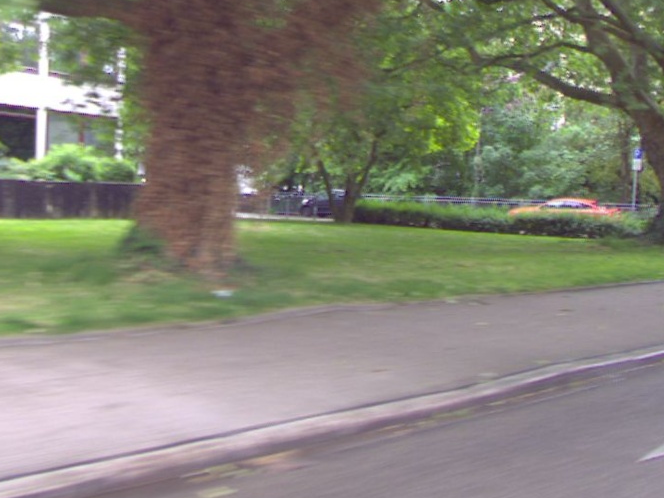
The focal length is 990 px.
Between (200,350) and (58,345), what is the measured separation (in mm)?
1267

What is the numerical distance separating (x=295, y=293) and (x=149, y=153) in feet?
8.58

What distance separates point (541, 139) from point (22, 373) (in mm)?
45649

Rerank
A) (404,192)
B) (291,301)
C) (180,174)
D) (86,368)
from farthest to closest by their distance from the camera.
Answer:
(404,192), (180,174), (291,301), (86,368)

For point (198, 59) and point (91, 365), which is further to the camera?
point (198, 59)

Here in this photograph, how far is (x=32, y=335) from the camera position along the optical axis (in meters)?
8.53

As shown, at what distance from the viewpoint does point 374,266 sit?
17.1 meters

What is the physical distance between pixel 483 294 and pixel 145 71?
5631 millimetres

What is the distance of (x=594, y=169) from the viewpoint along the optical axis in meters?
50.8

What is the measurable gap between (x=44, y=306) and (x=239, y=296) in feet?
7.93

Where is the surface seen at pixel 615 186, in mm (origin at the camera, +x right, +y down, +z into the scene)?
(13983, -3131, 55182)

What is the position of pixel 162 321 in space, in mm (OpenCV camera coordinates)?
(-1678, 697, 9800)

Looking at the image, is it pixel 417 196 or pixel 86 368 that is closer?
pixel 86 368

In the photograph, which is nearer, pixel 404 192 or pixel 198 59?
pixel 198 59

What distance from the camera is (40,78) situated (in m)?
38.7

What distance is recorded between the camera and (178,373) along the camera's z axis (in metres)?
7.80

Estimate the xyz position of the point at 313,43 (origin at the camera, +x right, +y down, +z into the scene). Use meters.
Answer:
(-0.24, -2.39, 12.23)

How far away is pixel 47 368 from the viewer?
7.47 metres

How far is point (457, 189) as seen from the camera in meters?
52.1

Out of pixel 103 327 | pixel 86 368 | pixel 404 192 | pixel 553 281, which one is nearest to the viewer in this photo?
pixel 86 368

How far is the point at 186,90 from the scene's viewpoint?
1264 cm

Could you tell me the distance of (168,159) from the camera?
1253 centimetres

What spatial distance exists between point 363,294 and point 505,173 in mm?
39091
